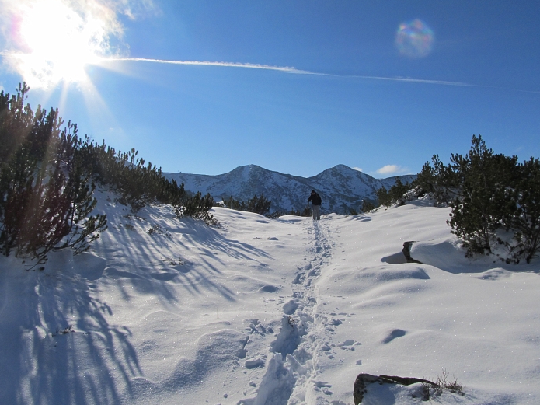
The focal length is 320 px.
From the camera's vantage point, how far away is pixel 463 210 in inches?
238

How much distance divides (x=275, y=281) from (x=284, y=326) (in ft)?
5.20

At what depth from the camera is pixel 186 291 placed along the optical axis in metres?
4.31

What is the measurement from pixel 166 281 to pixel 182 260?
1.00 metres

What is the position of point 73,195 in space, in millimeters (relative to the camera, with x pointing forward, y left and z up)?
(4693, 2892, 100)

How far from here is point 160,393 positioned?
7.78 feet

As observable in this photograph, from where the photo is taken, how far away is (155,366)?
104 inches

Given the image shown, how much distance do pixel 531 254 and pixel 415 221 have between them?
3910 mm

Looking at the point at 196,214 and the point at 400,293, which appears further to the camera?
the point at 196,214

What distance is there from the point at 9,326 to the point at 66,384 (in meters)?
1.00

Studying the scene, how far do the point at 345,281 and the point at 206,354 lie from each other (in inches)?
109

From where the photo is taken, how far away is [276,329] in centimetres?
340

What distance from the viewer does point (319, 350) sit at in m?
3.10

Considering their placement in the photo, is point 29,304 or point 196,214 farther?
point 196,214

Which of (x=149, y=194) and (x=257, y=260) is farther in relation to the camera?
(x=149, y=194)

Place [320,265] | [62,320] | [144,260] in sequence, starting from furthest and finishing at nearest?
[320,265] > [144,260] > [62,320]

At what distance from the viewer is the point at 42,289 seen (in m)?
3.53

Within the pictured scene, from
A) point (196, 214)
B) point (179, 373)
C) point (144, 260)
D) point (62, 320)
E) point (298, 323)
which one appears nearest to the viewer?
point (179, 373)

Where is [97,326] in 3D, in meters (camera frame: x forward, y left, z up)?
(3.10, 1.68, -1.21)

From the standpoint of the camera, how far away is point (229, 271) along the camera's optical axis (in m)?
5.28

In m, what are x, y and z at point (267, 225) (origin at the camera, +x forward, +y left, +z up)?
(11.66, 0.09, -0.83)

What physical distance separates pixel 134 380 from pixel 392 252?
17.6ft

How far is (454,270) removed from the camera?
215 inches
